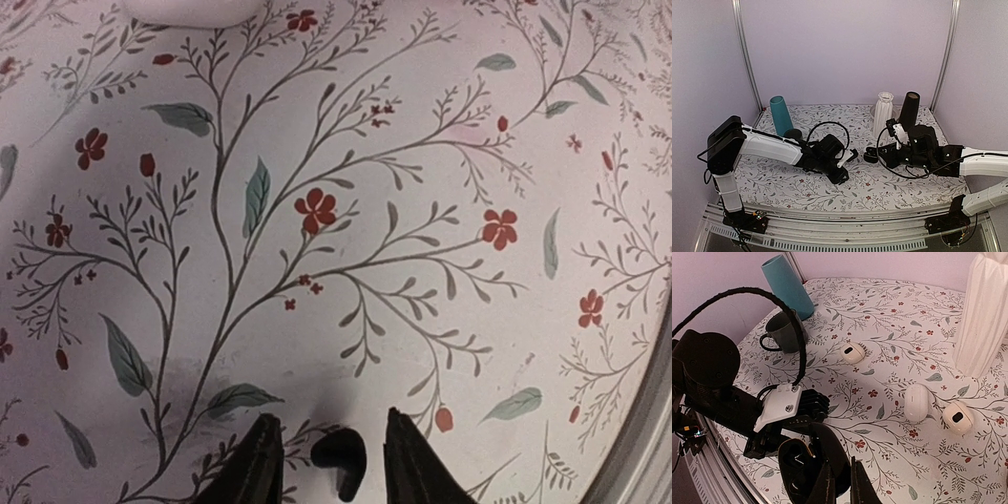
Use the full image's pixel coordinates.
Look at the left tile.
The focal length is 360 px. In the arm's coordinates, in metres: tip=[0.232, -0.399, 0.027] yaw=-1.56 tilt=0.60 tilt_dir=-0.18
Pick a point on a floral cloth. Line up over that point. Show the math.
Floral cloth: pixel (441, 158)
Spot straight below the gripper: (325, 405)
Gap right in the image ≈ 0.045 m
Gap up in the image ≈ 0.093 m
Image right, in the arm's axes = (cos(yaw), sin(yaw)) = (cos(-1.56), sin(-1.56)) = (0.011, -1.000)
Image up, in the arm's axes = (-sin(yaw), cos(yaw)) = (1.000, 0.011)
Move = gap right · image right + gap up · image up = 0.045 · (0.011, -1.000) + 0.093 · (1.000, 0.011) = (0.093, -0.044) m
Goal = tip + move = (0.232, -0.399) + (0.093, -0.044) = (0.325, -0.443) m
Distance to move = √(0.093² + (-0.044)²) = 0.103 m
Already lined up (within 0.02 m)? 0.103 ≥ 0.02, so no
